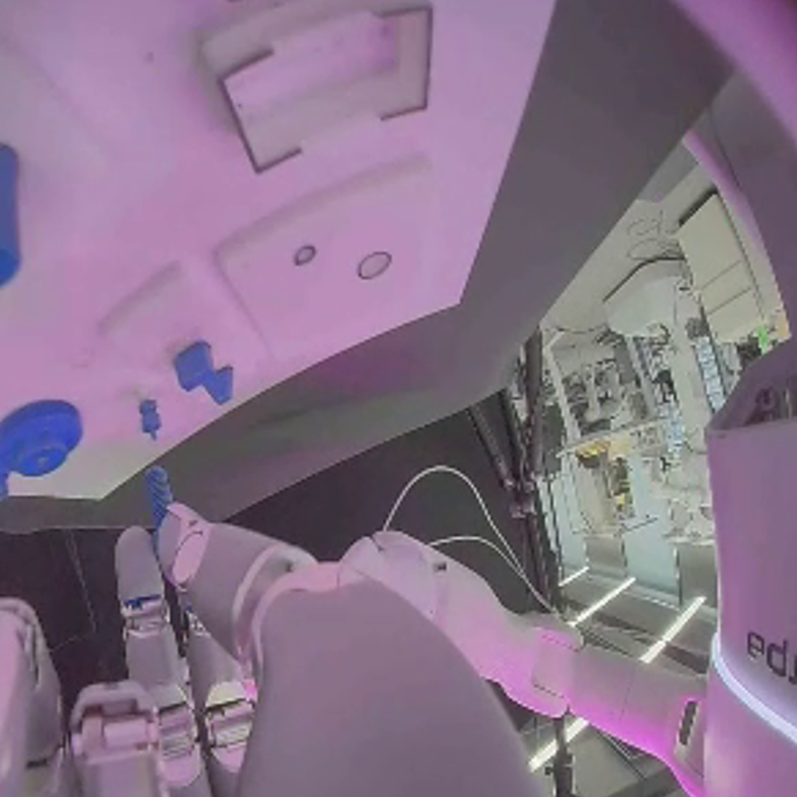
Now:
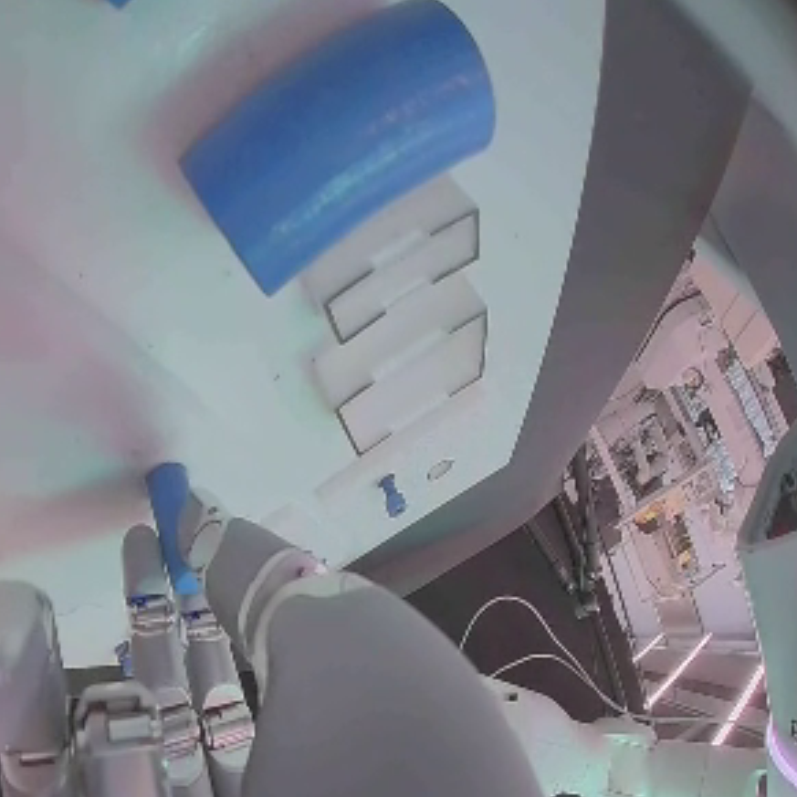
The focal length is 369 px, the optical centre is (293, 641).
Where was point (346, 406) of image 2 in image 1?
[240, 84]
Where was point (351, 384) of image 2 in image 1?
[249, 58]
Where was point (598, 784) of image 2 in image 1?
[521, 676]
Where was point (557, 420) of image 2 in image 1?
[518, 269]
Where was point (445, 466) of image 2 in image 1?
[381, 266]
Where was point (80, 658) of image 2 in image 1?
out of view
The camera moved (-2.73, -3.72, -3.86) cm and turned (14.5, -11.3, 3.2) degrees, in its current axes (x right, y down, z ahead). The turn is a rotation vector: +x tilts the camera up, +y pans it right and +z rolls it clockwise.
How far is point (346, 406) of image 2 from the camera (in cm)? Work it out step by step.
In image 1: (240, 84)
Lens distortion: too large to triangulate
Estimated depth ~ 12.8 cm
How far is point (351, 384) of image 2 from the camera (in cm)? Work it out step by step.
In image 1: (249, 58)
Lens distortion: too large to triangulate
Estimated depth ~ 12.3 cm
